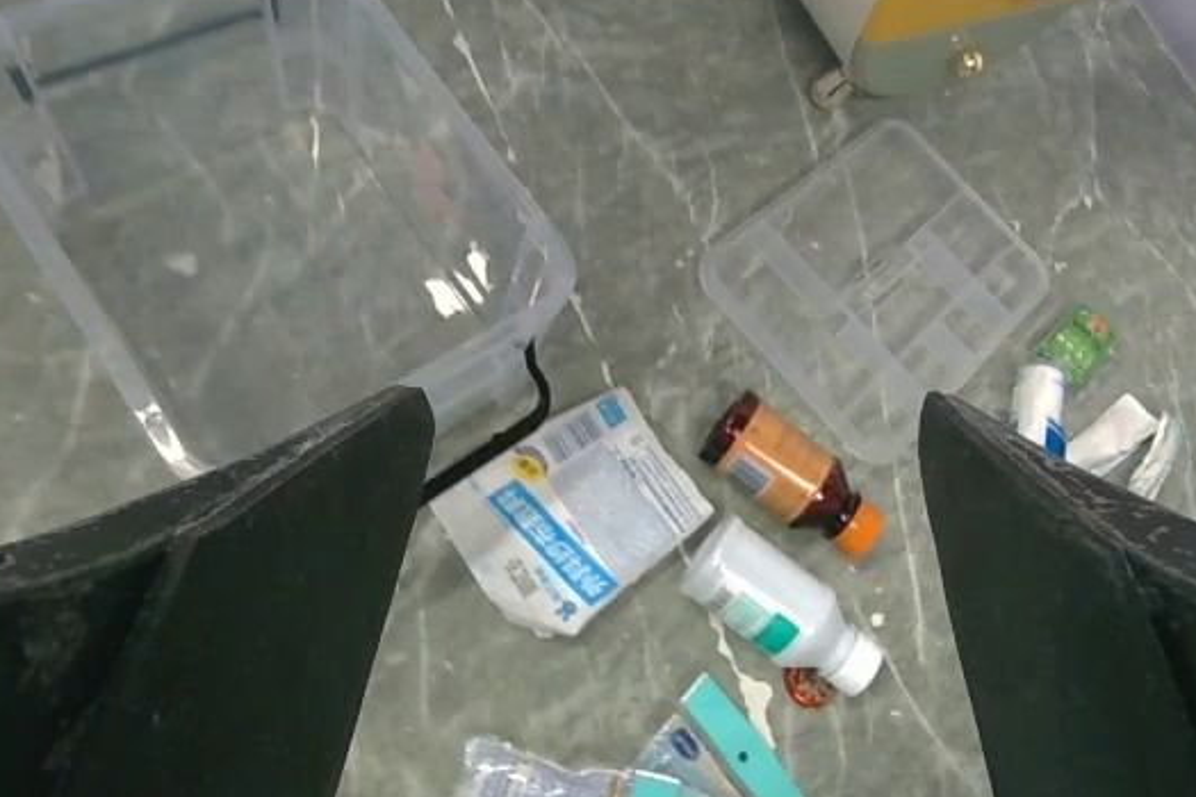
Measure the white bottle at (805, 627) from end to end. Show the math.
Actual span ~ 10.4 cm
Edge pixels: (700, 547), (872, 678)
Apparent span = sqrt((872 - 700)**2 + (678 - 547)**2) = 216 px
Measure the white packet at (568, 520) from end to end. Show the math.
Actual span ~ 10.7 cm
Edge pixels: (482, 584), (664, 451)
Apparent span = sqrt((664 - 482)**2 + (584 - 451)**2) = 225 px
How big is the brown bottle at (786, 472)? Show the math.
Actual span ~ 10.1 cm
Edge pixels: (721, 421), (875, 541)
Apparent span = sqrt((875 - 721)**2 + (541 - 421)**2) = 195 px
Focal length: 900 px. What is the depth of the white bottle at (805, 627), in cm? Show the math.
Distance = focal length * actual span / apparent span = 900 * 10.4 / 216 = 43.3 cm
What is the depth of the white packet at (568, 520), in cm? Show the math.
Distance = focal length * actual span / apparent span = 900 * 10.7 / 225 = 42.8 cm
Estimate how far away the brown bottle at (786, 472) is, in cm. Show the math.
Distance = focal length * actual span / apparent span = 900 * 10.1 / 195 = 46.6 cm
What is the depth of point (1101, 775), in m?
0.081
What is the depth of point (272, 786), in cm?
9.7
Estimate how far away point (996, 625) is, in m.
0.109
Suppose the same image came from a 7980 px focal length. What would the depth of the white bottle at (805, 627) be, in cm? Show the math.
Distance = focal length * actual span / apparent span = 7980 * 10.4 / 216 = 384.2 cm
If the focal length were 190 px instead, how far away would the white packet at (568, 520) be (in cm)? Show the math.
Distance = focal length * actual span / apparent span = 190 * 10.7 / 225 = 9.0 cm
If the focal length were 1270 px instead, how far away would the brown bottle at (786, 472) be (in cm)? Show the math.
Distance = focal length * actual span / apparent span = 1270 * 10.1 / 195 = 65.8 cm
